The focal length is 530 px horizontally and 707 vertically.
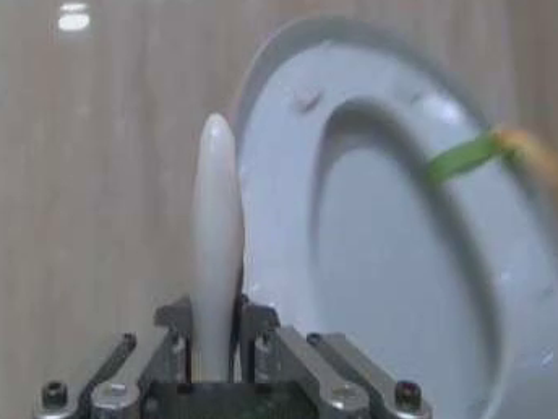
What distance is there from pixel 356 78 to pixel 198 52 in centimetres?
35.2

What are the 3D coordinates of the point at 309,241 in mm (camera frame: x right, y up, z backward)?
(31, -26, -615)

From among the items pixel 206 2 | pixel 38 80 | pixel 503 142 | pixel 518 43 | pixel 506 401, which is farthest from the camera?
pixel 518 43

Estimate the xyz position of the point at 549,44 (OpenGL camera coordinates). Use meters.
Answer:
(0.499, 0.234, -1.062)

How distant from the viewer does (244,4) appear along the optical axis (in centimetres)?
98.6

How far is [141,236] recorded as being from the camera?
0.889 metres

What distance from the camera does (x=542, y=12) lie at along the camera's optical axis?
1.071 meters

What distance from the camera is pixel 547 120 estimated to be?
1080 millimetres

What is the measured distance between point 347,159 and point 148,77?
40.9 cm

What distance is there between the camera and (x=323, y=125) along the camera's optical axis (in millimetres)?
687

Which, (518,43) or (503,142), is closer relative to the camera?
(503,142)

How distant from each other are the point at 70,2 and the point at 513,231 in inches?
29.23

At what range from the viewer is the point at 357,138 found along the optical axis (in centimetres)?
71.5

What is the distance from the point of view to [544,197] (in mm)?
680

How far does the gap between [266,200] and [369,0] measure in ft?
1.845

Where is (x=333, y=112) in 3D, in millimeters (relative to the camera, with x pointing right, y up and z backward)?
(68, 95, -702)

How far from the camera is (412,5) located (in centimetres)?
109.5

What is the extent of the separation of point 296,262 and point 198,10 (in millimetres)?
506

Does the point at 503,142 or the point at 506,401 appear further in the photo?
the point at 503,142

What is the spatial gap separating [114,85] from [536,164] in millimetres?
647

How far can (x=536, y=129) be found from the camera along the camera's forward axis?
1.101 metres

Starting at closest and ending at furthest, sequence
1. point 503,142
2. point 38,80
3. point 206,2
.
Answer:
point 503,142 < point 38,80 < point 206,2

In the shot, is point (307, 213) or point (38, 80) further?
point (38, 80)
